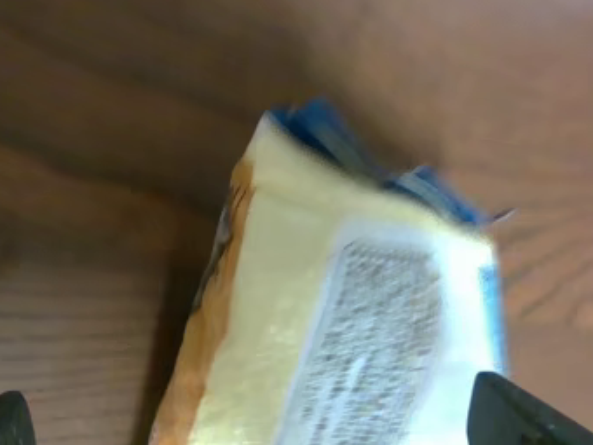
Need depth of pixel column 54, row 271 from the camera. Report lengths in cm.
13.3 centimetres
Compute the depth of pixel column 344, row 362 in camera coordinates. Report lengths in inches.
5.3 inches
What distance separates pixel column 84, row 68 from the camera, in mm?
134 millimetres
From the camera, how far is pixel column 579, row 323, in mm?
393 millimetres
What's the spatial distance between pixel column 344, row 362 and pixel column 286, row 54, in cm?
9.9 centimetres
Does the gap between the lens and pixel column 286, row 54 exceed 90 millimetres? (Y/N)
Y
